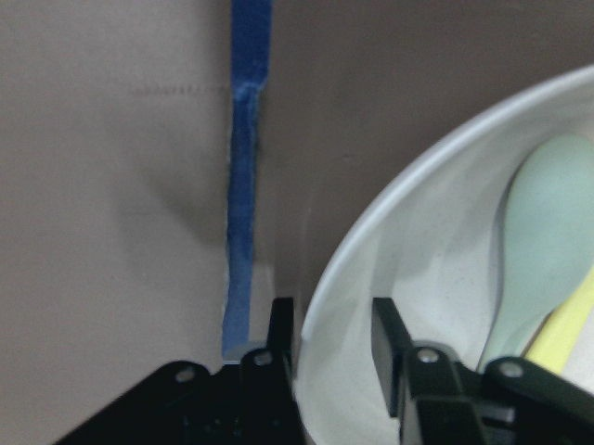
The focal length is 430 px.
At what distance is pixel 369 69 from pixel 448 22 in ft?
0.081

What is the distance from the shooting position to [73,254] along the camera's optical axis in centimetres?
14.0

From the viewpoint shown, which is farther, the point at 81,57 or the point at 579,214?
the point at 579,214

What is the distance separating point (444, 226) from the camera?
151mm

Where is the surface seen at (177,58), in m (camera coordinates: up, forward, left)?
(0.043, 0.114, 0.033)

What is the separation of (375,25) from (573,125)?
0.073 meters

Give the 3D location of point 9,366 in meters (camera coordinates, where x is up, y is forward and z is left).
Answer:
(-0.054, 0.160, 0.109)

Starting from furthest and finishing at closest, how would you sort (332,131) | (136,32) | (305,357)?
(305,357) → (332,131) → (136,32)

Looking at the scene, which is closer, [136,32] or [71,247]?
[136,32]

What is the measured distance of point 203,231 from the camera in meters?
0.143

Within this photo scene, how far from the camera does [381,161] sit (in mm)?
140

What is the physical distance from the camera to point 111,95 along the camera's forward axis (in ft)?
0.382

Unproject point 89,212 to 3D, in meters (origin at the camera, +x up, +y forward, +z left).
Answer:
(0.003, 0.133, 0.066)

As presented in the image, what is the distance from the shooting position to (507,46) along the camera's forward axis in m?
0.127

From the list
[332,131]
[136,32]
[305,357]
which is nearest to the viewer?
[136,32]

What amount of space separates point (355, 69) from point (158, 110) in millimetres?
56

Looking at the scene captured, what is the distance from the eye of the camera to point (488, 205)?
0.489 ft

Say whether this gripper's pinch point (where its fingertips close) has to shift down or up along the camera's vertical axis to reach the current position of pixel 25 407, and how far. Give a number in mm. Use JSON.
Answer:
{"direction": "down", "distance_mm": 36}

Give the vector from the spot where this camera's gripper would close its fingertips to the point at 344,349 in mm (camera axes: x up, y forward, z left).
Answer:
(-12, 11, -4)

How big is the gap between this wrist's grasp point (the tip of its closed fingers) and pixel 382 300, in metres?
0.021

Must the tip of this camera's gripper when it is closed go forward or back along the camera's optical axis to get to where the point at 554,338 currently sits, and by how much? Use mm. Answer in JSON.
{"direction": "forward", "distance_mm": 21}

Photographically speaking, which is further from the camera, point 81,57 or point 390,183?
point 390,183

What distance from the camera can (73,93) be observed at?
11.5 centimetres

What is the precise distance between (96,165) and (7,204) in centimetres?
2.9

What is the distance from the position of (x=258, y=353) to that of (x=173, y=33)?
86mm

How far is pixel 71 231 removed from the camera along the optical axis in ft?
0.444

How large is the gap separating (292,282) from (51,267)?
81 mm
